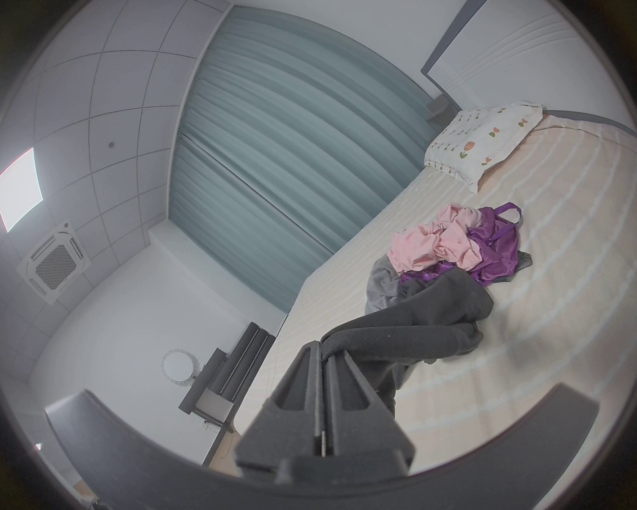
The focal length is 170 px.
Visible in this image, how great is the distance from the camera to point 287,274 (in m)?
2.33

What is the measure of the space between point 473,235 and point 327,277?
3.284ft

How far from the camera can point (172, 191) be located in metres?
2.12

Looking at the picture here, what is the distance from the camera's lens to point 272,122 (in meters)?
1.30

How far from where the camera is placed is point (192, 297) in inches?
96.06

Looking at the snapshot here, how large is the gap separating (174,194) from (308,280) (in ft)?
8.29

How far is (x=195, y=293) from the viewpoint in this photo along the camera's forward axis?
2506mm

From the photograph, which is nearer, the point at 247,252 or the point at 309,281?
the point at 309,281

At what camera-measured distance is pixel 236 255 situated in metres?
2.43

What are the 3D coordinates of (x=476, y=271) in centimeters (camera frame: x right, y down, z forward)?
(33.3, 3.3, 28.1)

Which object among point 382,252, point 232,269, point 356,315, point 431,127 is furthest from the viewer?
point 232,269

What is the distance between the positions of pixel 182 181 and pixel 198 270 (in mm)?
1391

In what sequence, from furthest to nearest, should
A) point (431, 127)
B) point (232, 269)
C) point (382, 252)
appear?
point (232, 269) → point (431, 127) → point (382, 252)

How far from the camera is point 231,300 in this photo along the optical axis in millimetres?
2515

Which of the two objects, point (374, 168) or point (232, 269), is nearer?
point (374, 168)

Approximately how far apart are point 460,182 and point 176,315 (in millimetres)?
3453

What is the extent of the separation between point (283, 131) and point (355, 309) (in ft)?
5.12

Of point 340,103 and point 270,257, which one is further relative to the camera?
point 270,257

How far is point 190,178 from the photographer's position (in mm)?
1890

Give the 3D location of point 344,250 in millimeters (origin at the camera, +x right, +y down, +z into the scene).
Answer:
(208, -37, 1354)

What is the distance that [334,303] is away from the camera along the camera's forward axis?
33.74 inches

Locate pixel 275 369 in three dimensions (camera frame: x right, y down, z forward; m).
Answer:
(-0.239, 0.647, 0.852)

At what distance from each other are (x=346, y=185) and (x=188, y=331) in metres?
2.96
